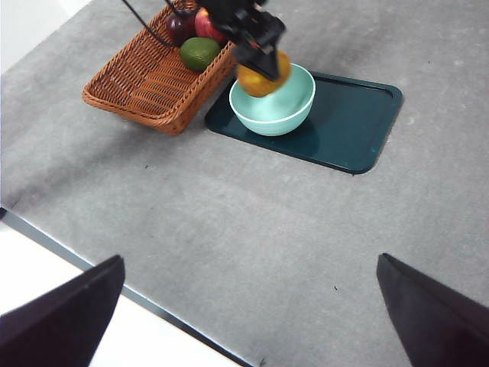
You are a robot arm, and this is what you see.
Should the end effector go left or right so it's aligned with the orange fruit at (261, 76)? Reply in plain English. Right for the orange fruit at (261, 76).
Sighting down the gripper, is the bowl at (280, 110) within 0.8 inches of that line? Answer yes or no. no
How far left or right should I steer the arm to line up with the plate at (348, 121)? Reply in plain English. It's 5.5 inches right.
How far forward is the orange fruit at (261, 76), measured from the fingertips along where the gripper points? Reply in plain English. The orange fruit at (261, 76): 13.9 inches.
Vertically, in the gripper's view, how far is the orange fruit at (261, 76) from the jaws' center line? Reply in plain English. Go 1.6 inches up.
